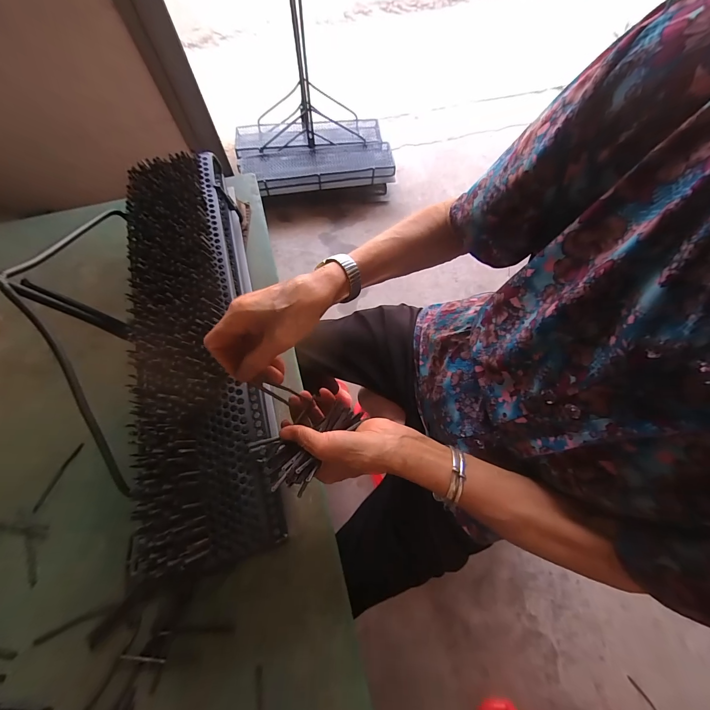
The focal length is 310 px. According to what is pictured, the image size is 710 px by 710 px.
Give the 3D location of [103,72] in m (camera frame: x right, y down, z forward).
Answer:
(-0.878, -0.987, 1.099)

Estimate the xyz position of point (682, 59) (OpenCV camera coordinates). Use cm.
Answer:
(16.8, -15.1, 16.1)

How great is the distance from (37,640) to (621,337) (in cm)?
68.2

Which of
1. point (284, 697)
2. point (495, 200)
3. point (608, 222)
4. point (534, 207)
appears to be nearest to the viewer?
point (608, 222)

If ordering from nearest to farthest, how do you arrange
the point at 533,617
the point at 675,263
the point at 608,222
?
the point at 675,263 < the point at 608,222 < the point at 533,617

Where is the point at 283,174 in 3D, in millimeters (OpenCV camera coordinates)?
(-308, -774, 1349)

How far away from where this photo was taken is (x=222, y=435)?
367mm

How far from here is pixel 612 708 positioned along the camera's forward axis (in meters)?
0.820

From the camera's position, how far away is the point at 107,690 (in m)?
0.361

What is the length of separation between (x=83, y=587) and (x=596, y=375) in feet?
2.007

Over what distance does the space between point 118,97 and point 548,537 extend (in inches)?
70.78

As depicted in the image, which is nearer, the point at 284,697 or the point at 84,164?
the point at 284,697

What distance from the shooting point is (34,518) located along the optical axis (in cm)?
42.5

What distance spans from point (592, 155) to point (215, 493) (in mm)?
447

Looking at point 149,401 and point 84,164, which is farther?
point 84,164

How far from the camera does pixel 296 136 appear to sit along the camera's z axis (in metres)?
1.394

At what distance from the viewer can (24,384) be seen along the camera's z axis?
49.5 cm

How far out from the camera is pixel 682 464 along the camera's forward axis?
0.647ft

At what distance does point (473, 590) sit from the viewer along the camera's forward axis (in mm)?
875

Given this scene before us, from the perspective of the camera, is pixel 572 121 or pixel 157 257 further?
pixel 157 257

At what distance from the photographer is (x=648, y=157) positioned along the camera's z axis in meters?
0.181

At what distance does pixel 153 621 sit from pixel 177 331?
0.355m

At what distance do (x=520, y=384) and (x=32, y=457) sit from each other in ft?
2.165
